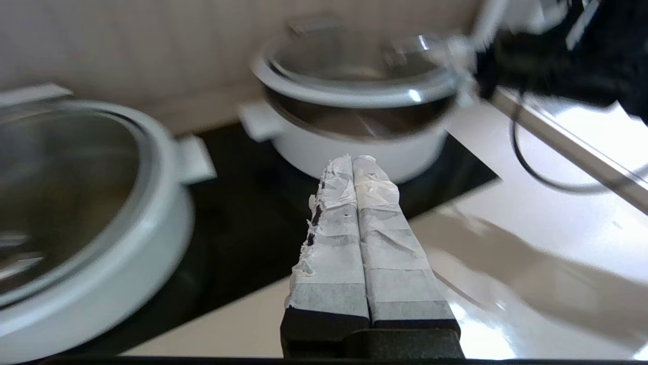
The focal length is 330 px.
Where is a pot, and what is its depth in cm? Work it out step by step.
Position in the image: (97, 209)
Endpoints: (107, 103), (107, 329)
Apparent size = 329 - 103 = 226 px
Actual size ≈ 30.8 cm
Depth = focal length · actual size / apparent size = 330 · 30.8 / 226 = 45.0 cm
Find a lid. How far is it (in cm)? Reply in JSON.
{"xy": [75, 160], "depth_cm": 46.6}
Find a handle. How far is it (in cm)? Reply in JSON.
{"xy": [261, 120], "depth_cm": 50.1}
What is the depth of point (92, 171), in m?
0.467
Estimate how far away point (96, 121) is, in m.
0.465
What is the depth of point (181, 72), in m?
0.617
